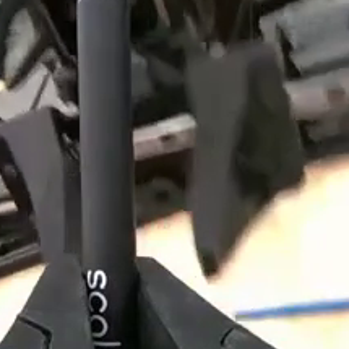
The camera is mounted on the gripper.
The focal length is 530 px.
(1) Let me know how far beyond the spot at (x=85, y=39) the spot at (x=202, y=43) sits along the viewing direction.
Solution: Approximately 11 centimeters.
(2) Please report the distance between the lens and the black pen at (x=99, y=130).
Solution: Approximately 10 centimeters.
(3) What depth would a depth sensor at the camera report for the spot at (x=322, y=55)?
Solution: Approximately 21 centimeters.
(4) Length of the straight line joining the spot at (x=272, y=250) and the black pen at (x=99, y=130)?
Solution: Approximately 46 centimeters.
(5) Looking at this photo, what's the depth of the spot at (x=141, y=313)?
Solution: Approximately 9 centimeters.
(6) So how much further back is the spot at (x=272, y=250) than the spot at (x=249, y=161), then?
Solution: Approximately 36 centimeters.
(7) Checking: how far is the spot at (x=106, y=132) from my camera right now?
Solution: Approximately 10 centimeters.
